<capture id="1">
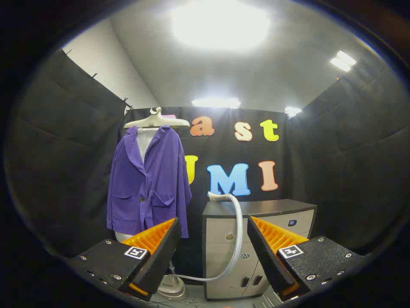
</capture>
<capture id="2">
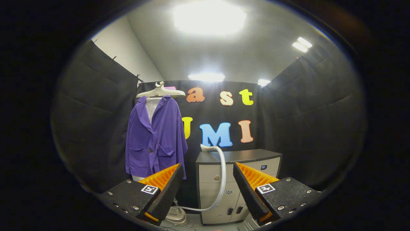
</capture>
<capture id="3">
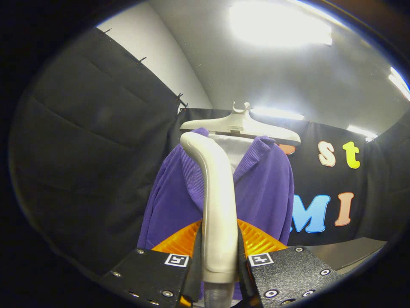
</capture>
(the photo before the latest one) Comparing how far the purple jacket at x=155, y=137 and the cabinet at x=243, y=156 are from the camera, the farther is the cabinet.
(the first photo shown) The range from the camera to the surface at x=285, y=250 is 6.1 centimeters.
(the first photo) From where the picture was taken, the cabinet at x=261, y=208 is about 59.0 centimeters away.
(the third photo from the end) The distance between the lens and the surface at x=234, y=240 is 46.4 centimeters.
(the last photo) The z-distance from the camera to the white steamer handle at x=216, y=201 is 11.2 centimeters.
